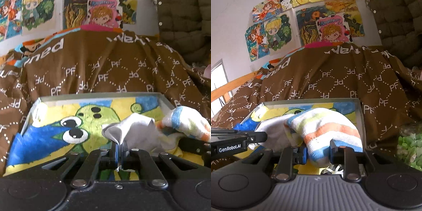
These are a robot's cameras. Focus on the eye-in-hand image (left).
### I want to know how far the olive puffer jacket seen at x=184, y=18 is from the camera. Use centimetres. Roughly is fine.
I'd estimate 52 cm.

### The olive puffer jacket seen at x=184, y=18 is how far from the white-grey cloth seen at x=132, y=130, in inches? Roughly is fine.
It comes to 28 in.

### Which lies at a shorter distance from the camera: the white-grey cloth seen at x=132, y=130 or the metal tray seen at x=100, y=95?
Going with the white-grey cloth.

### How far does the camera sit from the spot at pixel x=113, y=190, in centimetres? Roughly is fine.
About 5 cm.

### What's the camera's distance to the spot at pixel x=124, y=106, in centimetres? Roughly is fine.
That's 36 cm.

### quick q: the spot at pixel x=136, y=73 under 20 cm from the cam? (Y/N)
N.

